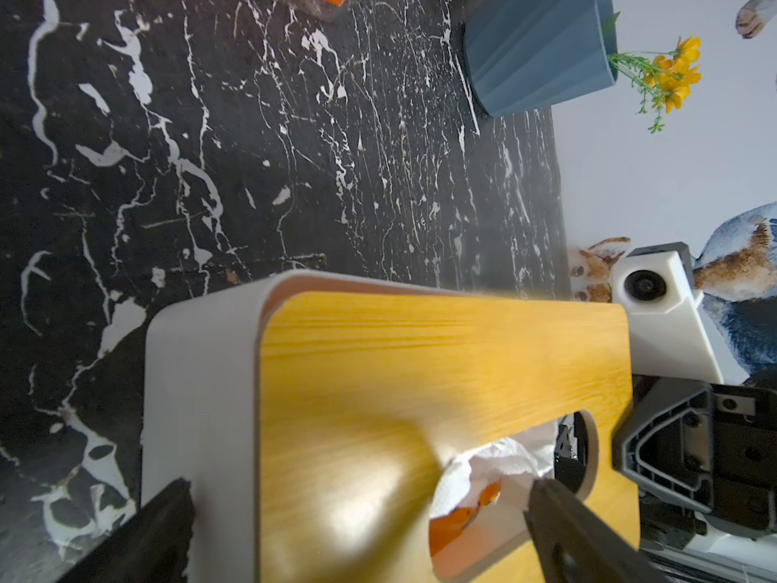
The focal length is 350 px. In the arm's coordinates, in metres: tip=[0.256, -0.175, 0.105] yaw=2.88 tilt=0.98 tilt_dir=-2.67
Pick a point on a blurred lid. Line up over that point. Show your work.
Blurred lid: at (364, 498)
Spot straight below the gripper: (366, 498)
Error right in the picture ~ -0.010 m
Error up in the picture ~ 0.006 m
Picture right, in the arm's axes = (cos(yaw), sin(yaw)) = (cos(2.88), sin(2.88)) = (-0.966, 0.259)
Picture up, in the arm's axes = (-sin(yaw), cos(yaw)) = (-0.259, -0.966)
Move = error right * picture right + error up * picture up = -0.010 * (-0.966, 0.259) + 0.006 * (-0.259, -0.966) = (0.008, -0.008) m
Target = tip + move = (0.256, -0.175) + (0.008, -0.008) = (0.264, -0.183) m
Distance to move = sqrt(0.008**2 + (-0.008)**2) = 0.011 m
Lined up before moving (within 0.02 m)? 0.011 < 0.02, so yes
